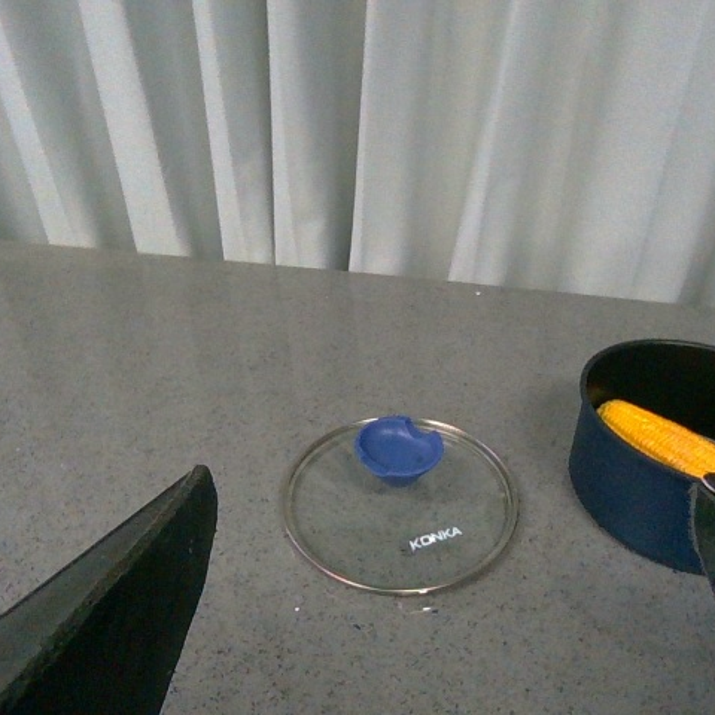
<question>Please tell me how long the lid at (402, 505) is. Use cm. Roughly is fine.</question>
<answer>17</answer>
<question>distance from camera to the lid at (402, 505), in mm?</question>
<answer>424</answer>
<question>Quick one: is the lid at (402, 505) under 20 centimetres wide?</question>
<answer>yes</answer>
